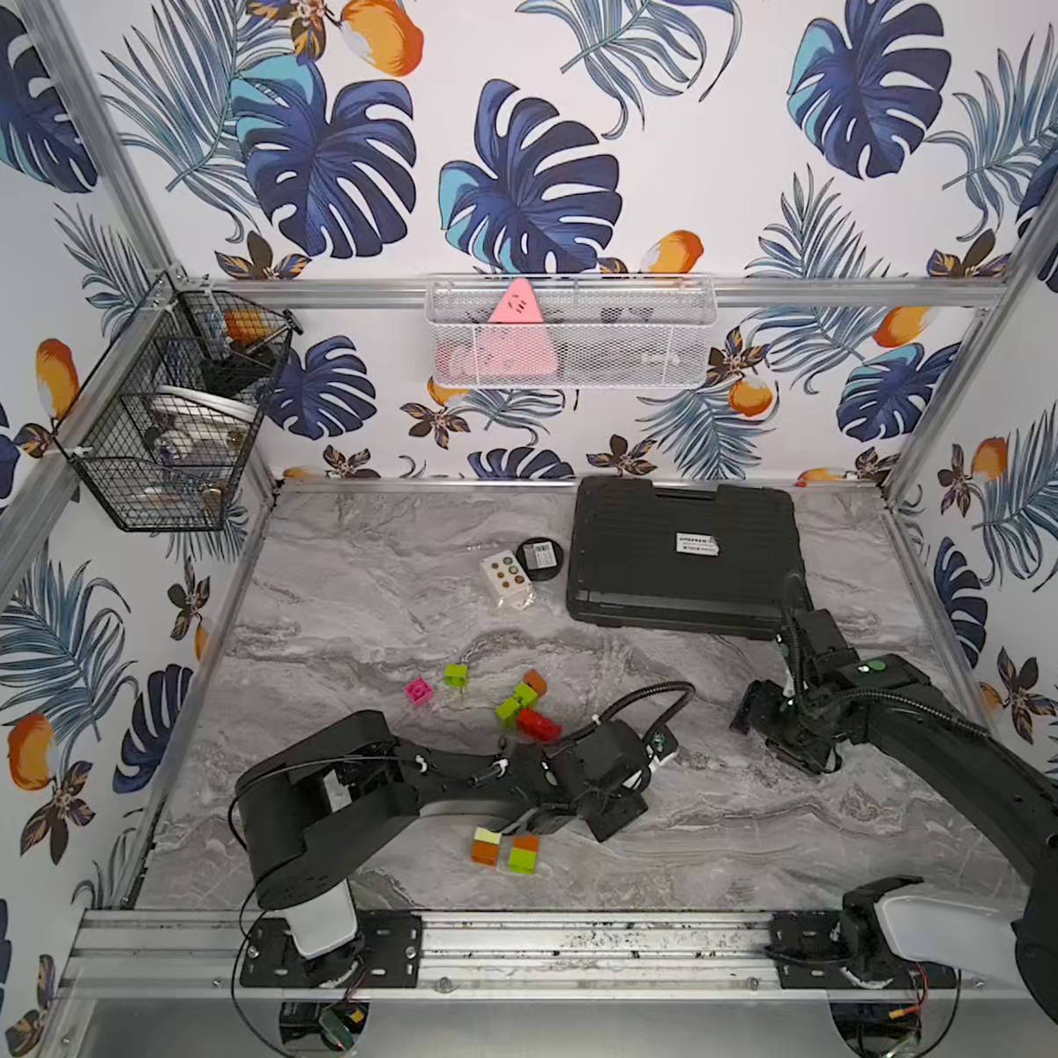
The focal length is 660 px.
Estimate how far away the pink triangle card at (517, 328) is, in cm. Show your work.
Physical size: about 13.2 cm
Edge pixels: (517, 279), (517, 376)
Apparent size = 376 - 279 = 97 px
Distance from the camera = focal length * physical size / apparent size = 660 * 13.2 / 97 = 89.8 cm
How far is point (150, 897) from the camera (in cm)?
80.9
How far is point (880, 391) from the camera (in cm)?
111.5
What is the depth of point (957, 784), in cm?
51.8
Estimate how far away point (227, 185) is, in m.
0.856
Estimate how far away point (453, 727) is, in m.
0.946
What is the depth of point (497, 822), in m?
0.603
